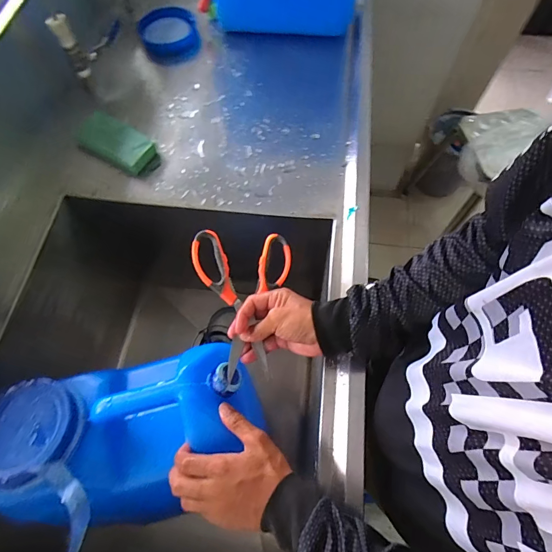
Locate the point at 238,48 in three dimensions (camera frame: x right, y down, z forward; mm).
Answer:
(-80, -486, 763)

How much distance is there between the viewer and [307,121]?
0.679m

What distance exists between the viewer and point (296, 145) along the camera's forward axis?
65.4 centimetres

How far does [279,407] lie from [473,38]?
147.0 cm

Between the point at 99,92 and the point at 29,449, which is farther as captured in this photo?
the point at 99,92

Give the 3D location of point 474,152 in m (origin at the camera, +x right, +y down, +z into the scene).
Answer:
(0.660, -0.411, 1.195)

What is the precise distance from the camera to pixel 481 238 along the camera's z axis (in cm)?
36.4

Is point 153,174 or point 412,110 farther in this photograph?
point 412,110

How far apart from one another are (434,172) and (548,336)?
1548 mm

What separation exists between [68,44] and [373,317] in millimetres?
688

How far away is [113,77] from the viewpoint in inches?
30.43

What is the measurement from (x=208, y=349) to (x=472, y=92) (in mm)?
1666

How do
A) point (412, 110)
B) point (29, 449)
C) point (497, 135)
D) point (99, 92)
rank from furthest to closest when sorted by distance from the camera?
point (412, 110)
point (497, 135)
point (99, 92)
point (29, 449)

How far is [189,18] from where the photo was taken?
2.578ft

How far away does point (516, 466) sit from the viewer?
0.700 feet

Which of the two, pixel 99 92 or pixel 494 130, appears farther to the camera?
pixel 494 130

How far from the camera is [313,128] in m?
0.667

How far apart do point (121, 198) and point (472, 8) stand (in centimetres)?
126.3

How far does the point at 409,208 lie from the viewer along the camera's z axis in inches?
64.77

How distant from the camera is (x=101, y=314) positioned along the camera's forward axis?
1.046 m

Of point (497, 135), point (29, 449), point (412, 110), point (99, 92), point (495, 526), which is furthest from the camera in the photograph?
point (412, 110)

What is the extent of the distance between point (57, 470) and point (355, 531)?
326 mm

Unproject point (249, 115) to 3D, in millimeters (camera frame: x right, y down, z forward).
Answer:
(-50, -305, 678)
